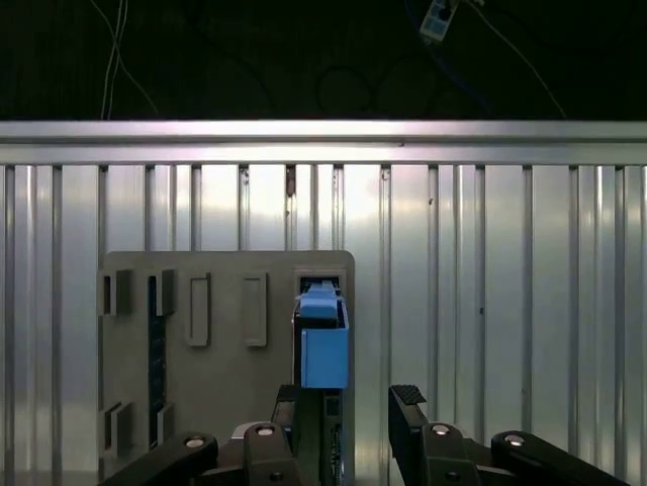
How far away from the viewer does the grey plate at <222, 390> sit? Reply in plain English.
The grey plate at <222, 390> appears at a camera distance of 0.330 meters.
Of the ribbed metal desk at <505, 304> and the disk at <324, 339>, which is a longer way from the camera? Reply in plain English.
In this photo, of the ribbed metal desk at <505, 304> and the disk at <324, 339>, the more distant one is the ribbed metal desk.
For this image, determine the depth of pixel <86, 147>. Reply in plain English.
The range from the camera to pixel <86, 147> is 0.340 meters.
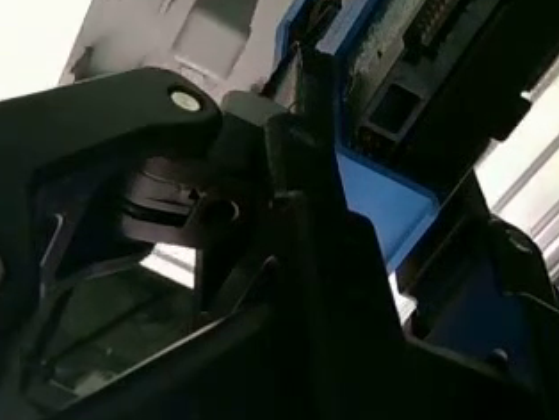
How far away from the viewer does pixel <488, 29> sit? Reply in plain English.
Pixel <488, 29> appears at a camera distance of 0.114 meters.
Of pixel <168, 369> and pixel <526, 59>, which is a longer way from the camera? Reply in plain English.
In this photo, of pixel <168, 369> and pixel <526, 59>, the more distant one is pixel <526, 59>.
For this image, determine the depth of pixel <15, 408>. Reply in plain English.
The range from the camera to pixel <15, 408> is 0.069 meters.
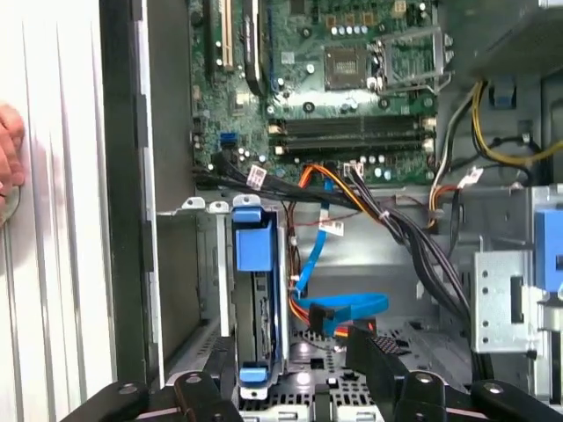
How far away from the viewer does the disk at <257, 317> sit? Reply in plain English.
The disk at <257, 317> appears at a camera distance of 0.225 meters.
For this image, determine the depth of pixel <459, 101>. Reply in plain English.
The range from the camera to pixel <459, 101> is 0.350 meters.
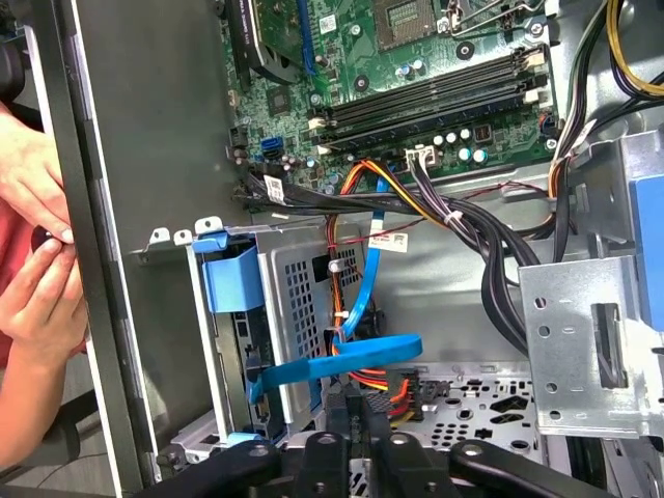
How far away from the viewer does pixel <215, 194> sit? Reply in plain English.
Pixel <215, 194> appears at a camera distance of 0.322 meters.
For this image, determine the depth of pixel <166, 381>. Reply in plain English.
The range from the camera to pixel <166, 381> is 0.254 meters.
